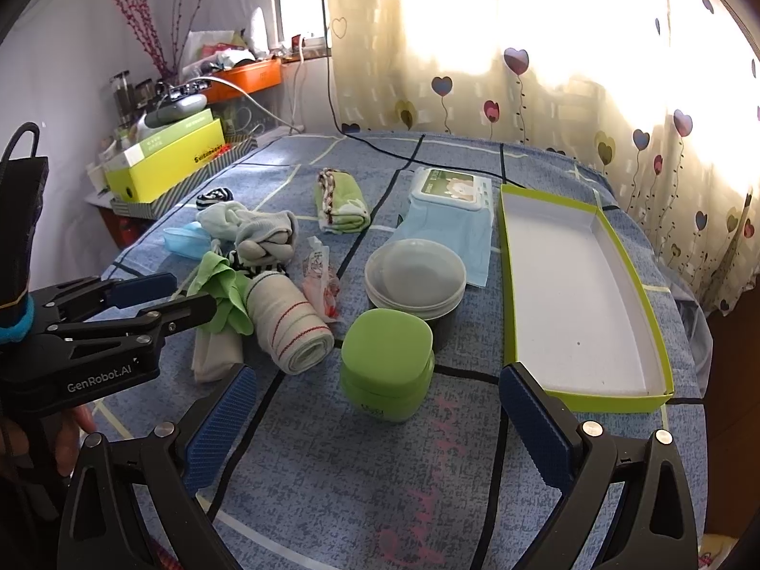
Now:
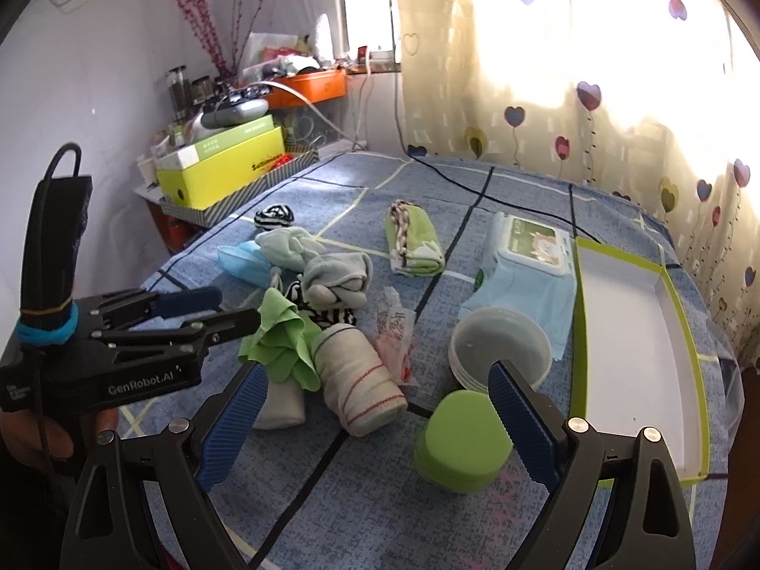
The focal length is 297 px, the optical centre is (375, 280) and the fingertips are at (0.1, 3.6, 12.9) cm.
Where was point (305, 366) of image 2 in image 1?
[238, 312]
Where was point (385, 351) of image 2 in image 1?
[310, 291]
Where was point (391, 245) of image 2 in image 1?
[319, 207]
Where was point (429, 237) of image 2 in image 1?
[354, 196]
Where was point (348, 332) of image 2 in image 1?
[274, 277]
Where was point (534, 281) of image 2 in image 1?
[449, 216]
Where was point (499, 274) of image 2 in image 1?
[413, 213]
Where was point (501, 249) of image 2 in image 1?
[415, 192]
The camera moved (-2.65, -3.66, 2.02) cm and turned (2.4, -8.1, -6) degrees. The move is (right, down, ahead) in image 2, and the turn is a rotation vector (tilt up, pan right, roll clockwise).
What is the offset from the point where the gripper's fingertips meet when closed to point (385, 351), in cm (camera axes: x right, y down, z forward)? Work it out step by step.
Match in image 1: (310, 291)
Lens distortion: small
Without the rotation = (310, 291) rotated by (-2.4, 8.1, 6) degrees = (351, 299)
Shift in y = 299 - 351 = -52 px
Pixels from centre = 299 - 280 = 19 px
Depth = (focal length * move down - pixels from centre * move ahead) / shift = (297 * (-3.66) - 19 * 2.02) / (-52) = (-1087.02 - 38.38) / (-52) = -1125.4 / (-52) = 21.6 cm
Right of the camera = (x - centre x) * depth / focal length = (385 - 375) * 21.6 / 297 = 0.7 cm
Down from the camera = (y - centre y) * depth / focal length = (351 - 280) * 21.6 / 297 = 5.2 cm
From the fingertips = (right, down, depth) - fingertips = (0.7, 5.2, 21.6) - (0.1, 3.6, 12.9) = (0.6, 1.6, 8.7) cm
Between the fingers? no
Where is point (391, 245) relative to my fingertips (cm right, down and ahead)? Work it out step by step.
Match in image 1: (319, 207)
Lens distortion: too large to triangulate
Estimated depth: about 32.7 cm
Right of the camera: about 1.7 cm
Down from the camera: about -4.0 cm
From the fingertips = (right, down, depth) - fingertips = (1.7, -4.0, 32.7) - (0.1, 3.6, 12.9) = (1.6, -7.6, 19.8) cm
Between the fingers? no
